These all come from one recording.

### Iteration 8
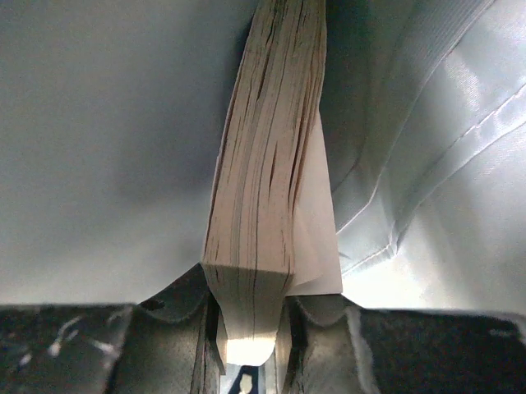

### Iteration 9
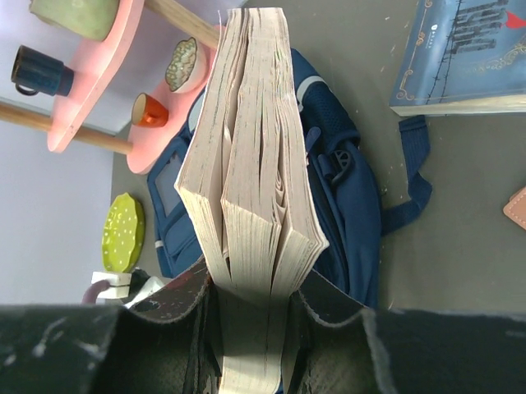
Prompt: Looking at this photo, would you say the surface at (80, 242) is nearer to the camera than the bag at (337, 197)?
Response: nope

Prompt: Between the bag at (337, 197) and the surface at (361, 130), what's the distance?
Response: approx. 10.0 cm

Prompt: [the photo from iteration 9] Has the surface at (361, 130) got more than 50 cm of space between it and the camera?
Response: nope

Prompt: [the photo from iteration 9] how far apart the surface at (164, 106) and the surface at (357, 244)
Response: approx. 51.9 cm

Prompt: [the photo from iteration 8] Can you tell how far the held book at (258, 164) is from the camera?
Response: approx. 8.6 cm

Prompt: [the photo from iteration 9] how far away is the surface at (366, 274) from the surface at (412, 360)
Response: approx. 27.3 cm

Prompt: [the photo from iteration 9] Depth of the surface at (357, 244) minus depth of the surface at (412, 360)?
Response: approx. 25.9 cm

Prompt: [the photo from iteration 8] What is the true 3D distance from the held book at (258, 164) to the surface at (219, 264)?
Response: approx. 2.8 cm

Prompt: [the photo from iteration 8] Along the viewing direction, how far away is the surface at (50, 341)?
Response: approx. 3.3 cm

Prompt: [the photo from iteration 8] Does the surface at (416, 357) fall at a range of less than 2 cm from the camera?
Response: nope

